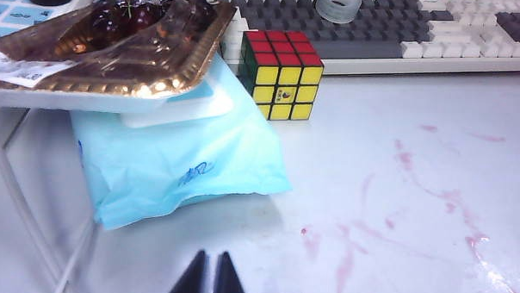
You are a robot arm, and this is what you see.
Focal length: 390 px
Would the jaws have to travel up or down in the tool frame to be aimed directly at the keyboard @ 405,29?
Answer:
down
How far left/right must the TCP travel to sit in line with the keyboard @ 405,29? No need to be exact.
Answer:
right: 178 millimetres
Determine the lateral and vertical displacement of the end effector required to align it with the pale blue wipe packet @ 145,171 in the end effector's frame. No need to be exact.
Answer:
left: 52 millimetres; down: 63 millimetres
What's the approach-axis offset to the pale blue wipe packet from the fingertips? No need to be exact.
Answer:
~109 millimetres
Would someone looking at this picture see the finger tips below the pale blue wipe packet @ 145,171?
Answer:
yes
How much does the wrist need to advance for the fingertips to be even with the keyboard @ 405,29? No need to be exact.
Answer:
~359 millimetres
